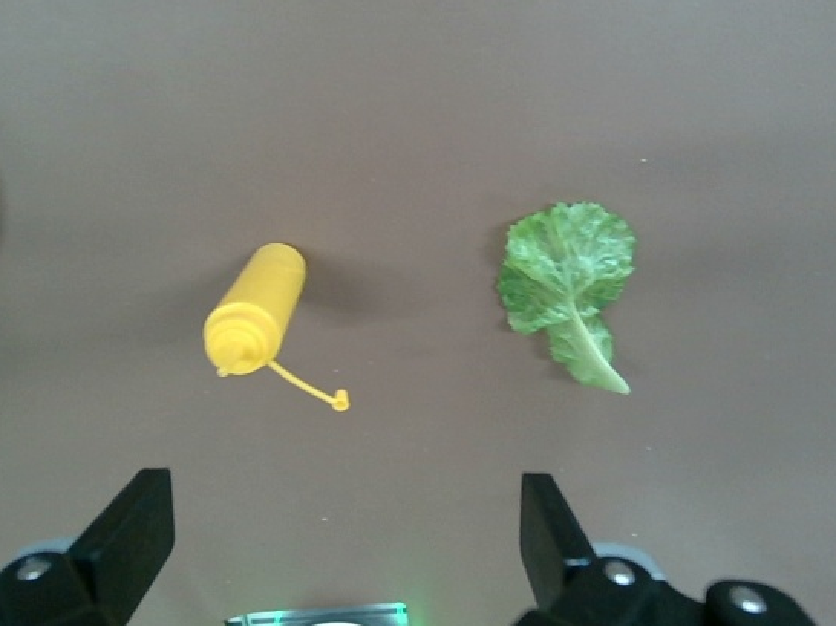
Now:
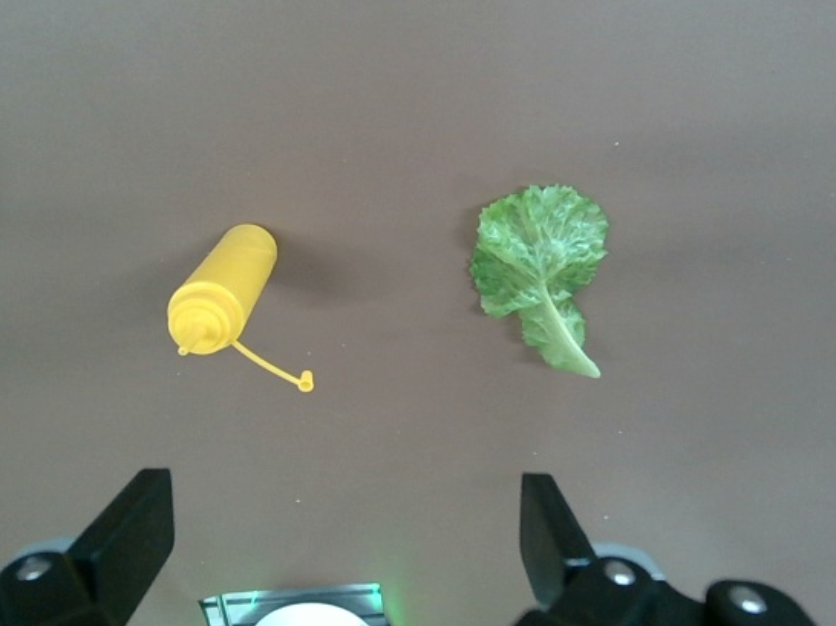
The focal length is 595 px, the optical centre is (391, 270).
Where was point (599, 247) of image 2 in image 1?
[627, 263]
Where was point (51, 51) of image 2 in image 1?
[86, 75]
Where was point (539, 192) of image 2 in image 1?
[567, 209]
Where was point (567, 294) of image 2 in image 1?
[595, 310]
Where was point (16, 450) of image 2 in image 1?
[44, 469]
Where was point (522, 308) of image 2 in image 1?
[550, 324]
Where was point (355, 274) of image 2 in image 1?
[383, 292]
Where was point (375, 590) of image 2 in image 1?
[400, 609]
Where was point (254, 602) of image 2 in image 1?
[279, 621]
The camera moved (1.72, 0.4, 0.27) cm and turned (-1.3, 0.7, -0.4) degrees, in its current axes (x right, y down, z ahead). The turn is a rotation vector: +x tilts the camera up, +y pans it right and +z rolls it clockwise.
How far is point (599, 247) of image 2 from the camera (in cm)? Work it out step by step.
In image 1: (627, 263)
Lens distortion: small
Corrected for the turn = (627, 263) rotated by (1.3, -0.7, 0.4) degrees = (619, 251)
Parallax in x = 619 − 599 = 20 px
Pixels from centre = 619 − 391 = 228 px
Depth = (focal length × move right − pixels from centre × move ahead) ÷ parallax = (595 × 1.72 − 228 × 0.27) ÷ 20 = (1023.4 − 61.56) ÷ 20 = 961.84 ÷ 20 = 48.1 cm
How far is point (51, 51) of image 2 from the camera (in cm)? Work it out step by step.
In image 1: (86, 75)
Lens distortion: small
Corrected for the turn = (86, 75) rotated by (1.3, -0.7, 0.4) degrees = (76, 56)
Parallax in x = 76 − 51 = 25 px
Pixels from centre = 76 − 391 = -315 px
Depth = (focal length × move right − pixels from centre × move ahead) ÷ parallax = (595 × 1.72 − (-315) × 0.27) ÷ 25 = (1023.4 − (-85.05)) ÷ 25 = 1108.45 ÷ 25 = 44.3 cm
